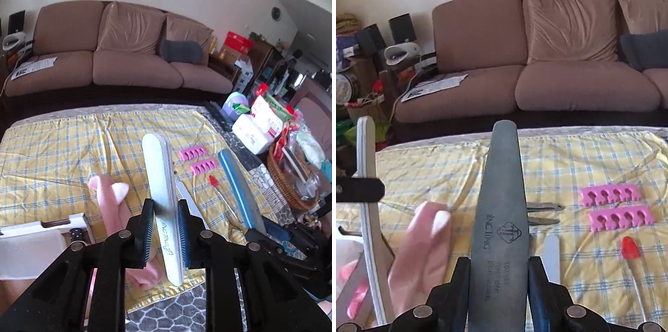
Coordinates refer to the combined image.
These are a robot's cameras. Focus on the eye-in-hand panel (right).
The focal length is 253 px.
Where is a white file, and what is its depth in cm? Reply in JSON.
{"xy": [551, 258], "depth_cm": 30.6}
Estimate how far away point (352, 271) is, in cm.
25.5
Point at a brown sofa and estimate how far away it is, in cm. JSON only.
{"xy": [566, 69], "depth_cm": 104.6}
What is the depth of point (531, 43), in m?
1.259
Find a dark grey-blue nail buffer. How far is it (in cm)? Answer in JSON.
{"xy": [502, 221], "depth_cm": 12.5}
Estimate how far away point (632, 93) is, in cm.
88.5
